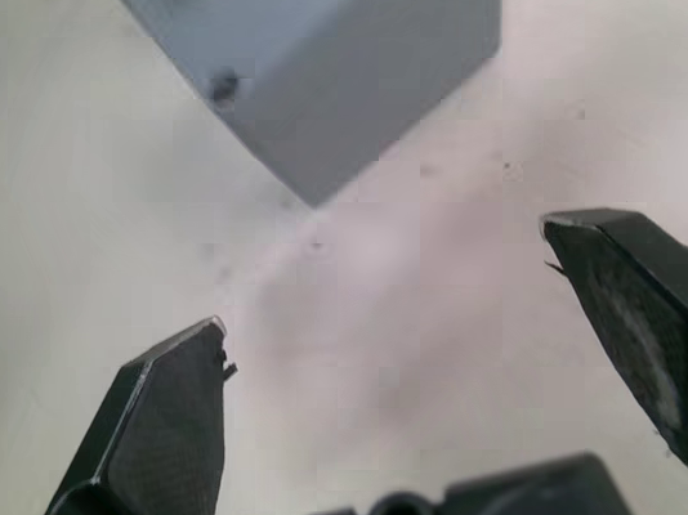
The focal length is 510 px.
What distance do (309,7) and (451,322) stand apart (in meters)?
0.08

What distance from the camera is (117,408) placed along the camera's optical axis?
0.239 feet

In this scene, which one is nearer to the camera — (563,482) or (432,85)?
(563,482)

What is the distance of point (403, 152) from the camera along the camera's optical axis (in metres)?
0.14

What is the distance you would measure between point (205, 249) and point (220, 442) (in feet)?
0.20

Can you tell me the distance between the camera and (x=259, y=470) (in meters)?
0.12

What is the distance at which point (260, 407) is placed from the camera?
0.397 feet

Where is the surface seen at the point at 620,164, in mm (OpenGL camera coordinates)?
(69, 23, -126)

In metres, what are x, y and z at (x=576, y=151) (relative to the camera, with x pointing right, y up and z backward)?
(0.059, 0.027, -0.129)

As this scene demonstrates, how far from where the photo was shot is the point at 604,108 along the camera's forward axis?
13.1cm

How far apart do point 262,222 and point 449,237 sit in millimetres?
50

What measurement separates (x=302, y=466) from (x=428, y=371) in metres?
0.04

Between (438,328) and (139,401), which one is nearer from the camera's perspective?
(139,401)

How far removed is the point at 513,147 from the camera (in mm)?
133

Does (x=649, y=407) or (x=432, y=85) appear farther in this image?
(x=432, y=85)

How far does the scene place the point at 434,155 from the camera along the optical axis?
137 mm

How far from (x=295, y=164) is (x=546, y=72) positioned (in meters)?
0.07

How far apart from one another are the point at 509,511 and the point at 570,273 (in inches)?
2.33

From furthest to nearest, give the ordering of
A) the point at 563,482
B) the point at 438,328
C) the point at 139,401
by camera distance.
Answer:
the point at 438,328 → the point at 139,401 → the point at 563,482

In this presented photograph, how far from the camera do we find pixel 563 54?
138mm

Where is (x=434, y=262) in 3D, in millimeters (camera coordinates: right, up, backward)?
(23, -1, -129)

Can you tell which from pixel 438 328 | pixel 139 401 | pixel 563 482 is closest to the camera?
pixel 563 482

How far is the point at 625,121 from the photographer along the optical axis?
0.13 metres
